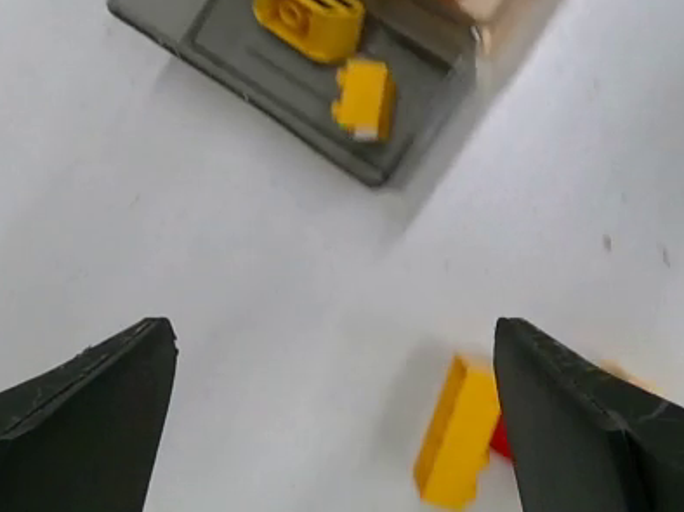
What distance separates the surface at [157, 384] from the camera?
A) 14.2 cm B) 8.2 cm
A)
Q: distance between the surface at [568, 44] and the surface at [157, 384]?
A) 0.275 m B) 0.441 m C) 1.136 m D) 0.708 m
A)
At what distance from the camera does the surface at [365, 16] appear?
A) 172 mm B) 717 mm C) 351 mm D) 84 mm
C)
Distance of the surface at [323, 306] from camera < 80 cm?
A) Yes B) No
A)
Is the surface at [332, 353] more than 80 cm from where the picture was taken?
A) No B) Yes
A)
